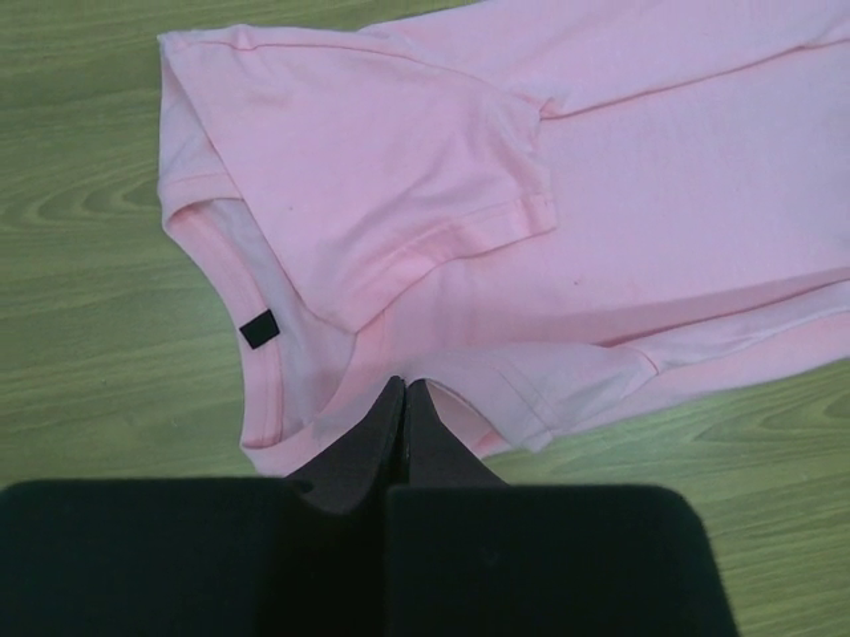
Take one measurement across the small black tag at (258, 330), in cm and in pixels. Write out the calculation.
Real size ≈ 2.1 cm
Edge pixels: (246, 339), (275, 320)
Size in pixels = √((275 − 246)² + (339 − 320)²) = 35 px
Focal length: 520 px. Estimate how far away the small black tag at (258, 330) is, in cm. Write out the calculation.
Distance = focal length × real size / size in pixels = 520 × 2.1 / 35 = 31.2 cm
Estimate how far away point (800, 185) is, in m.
0.333
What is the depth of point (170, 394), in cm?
31.3
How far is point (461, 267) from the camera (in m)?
0.319
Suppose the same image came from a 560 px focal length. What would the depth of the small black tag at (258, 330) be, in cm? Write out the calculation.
Distance = focal length × real size / size in pixels = 560 × 2.1 / 35 = 33.6 cm
